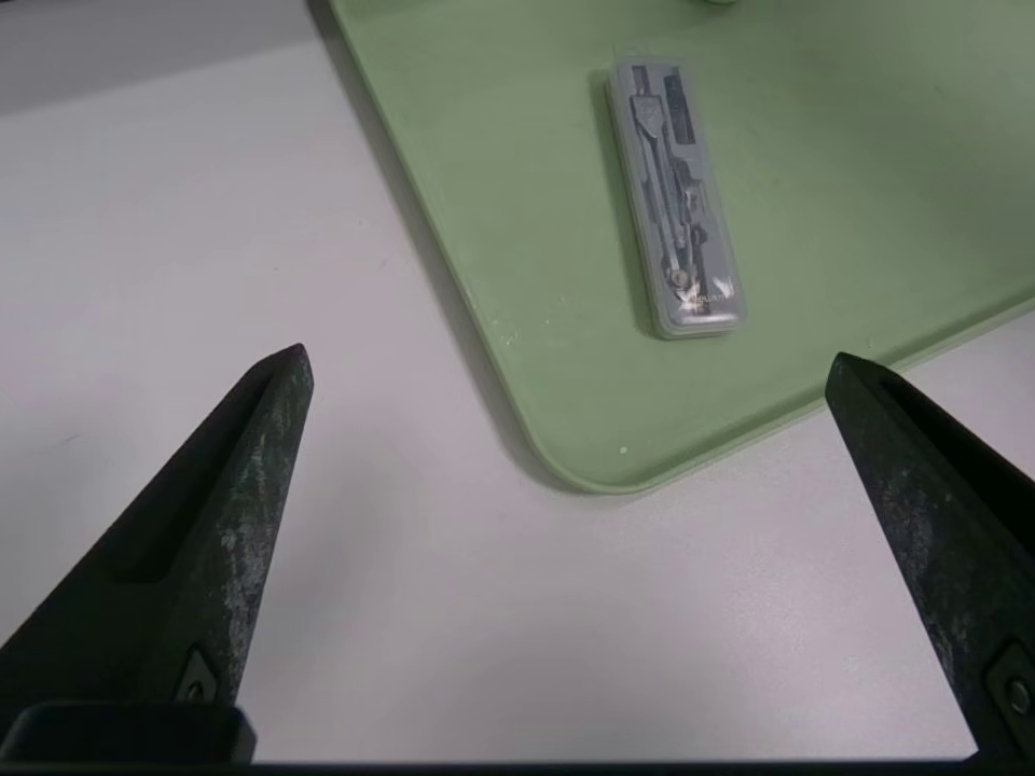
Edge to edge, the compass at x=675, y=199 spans 3.7 cm.
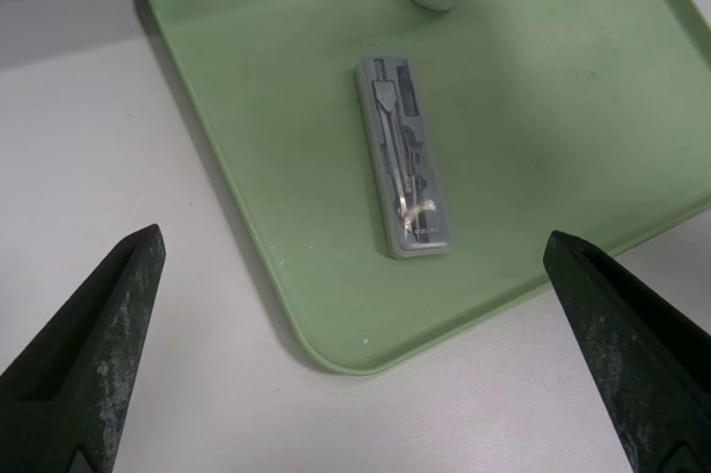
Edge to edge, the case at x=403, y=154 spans 3.5 cm.
